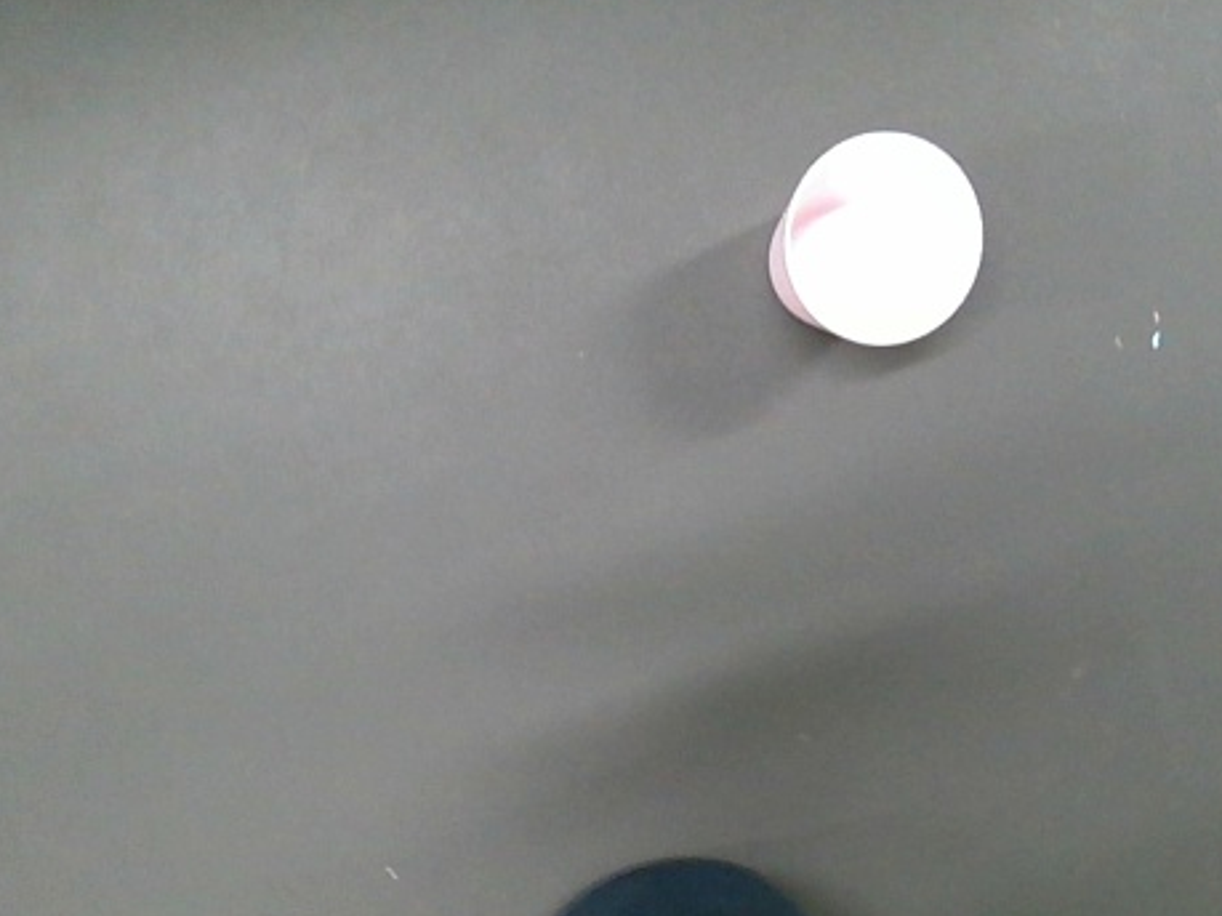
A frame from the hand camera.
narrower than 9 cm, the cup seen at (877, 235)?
Yes
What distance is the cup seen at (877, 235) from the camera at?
382 mm or so.
